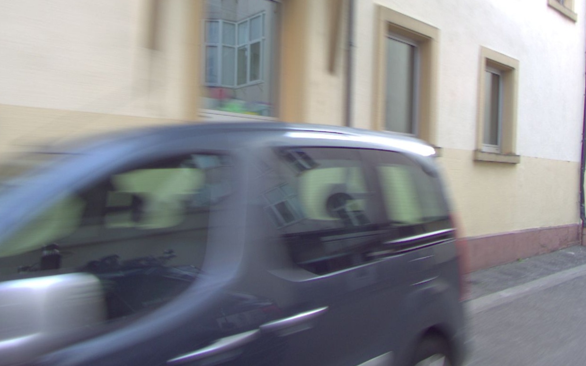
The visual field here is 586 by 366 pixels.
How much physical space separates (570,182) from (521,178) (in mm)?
2328

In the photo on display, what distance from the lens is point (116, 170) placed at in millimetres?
1485

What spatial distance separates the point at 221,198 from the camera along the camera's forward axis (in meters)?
2.92

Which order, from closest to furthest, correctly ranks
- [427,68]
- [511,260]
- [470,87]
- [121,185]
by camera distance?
1. [121,185]
2. [427,68]
3. [470,87]
4. [511,260]

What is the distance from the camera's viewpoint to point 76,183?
4.14ft

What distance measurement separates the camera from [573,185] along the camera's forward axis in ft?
34.0

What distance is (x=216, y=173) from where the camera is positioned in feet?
5.76

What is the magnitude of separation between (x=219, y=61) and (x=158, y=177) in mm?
4039

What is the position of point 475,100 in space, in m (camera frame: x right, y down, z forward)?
(2.81, -1.25, 7.51)

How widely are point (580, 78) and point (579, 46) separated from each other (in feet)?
2.16

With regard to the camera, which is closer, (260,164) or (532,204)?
(260,164)

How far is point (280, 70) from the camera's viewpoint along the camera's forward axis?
4983mm

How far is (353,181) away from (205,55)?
2645 mm

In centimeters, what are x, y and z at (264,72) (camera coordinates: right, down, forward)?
(-35, -126, 550)

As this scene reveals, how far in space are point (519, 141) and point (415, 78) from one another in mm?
2896

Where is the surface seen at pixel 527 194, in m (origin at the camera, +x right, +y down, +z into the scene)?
(4.24, 0.20, 8.92)

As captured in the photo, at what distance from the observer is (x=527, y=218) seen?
8921 millimetres

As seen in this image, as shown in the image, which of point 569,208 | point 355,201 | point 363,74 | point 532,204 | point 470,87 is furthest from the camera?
point 569,208

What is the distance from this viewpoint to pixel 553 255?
9.16 m

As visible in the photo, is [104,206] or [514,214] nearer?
[104,206]

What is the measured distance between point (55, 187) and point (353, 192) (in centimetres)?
166

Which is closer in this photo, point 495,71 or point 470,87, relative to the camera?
point 470,87

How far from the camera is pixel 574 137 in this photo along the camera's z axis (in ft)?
34.0
